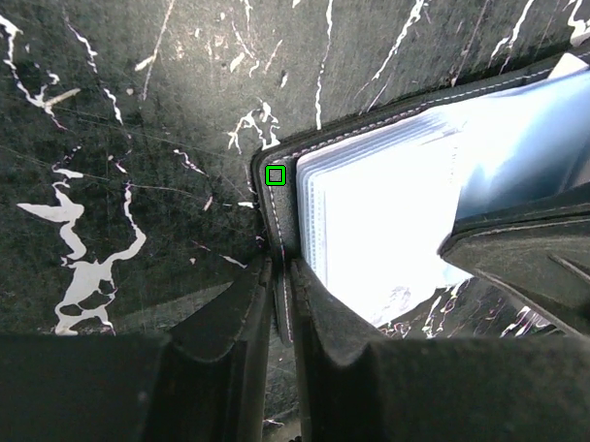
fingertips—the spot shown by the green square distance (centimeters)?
About 3.8 cm
